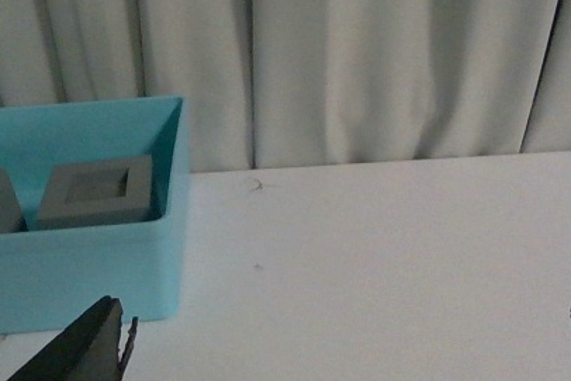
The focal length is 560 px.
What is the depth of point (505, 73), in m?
0.606
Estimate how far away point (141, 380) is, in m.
0.408
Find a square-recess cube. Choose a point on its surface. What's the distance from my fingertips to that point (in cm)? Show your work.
Where the fingertips would meet: at (324, 301), depth ≈ 10.0 cm
Square-recess cube: at (87, 193), depth ≈ 47.3 cm
Ahead = object depth − fingertip depth = 47.3 − 10.0 = 37.3 cm
Right of the fingertips ≈ -17.1 cm
Down from the fingertips ≈ -0.7 cm
Straight-line distance = √(ahead² + right² + down²) = √(37.3² + (-17.1)² + (-0.7)²) = 41.0 cm
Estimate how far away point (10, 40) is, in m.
0.547
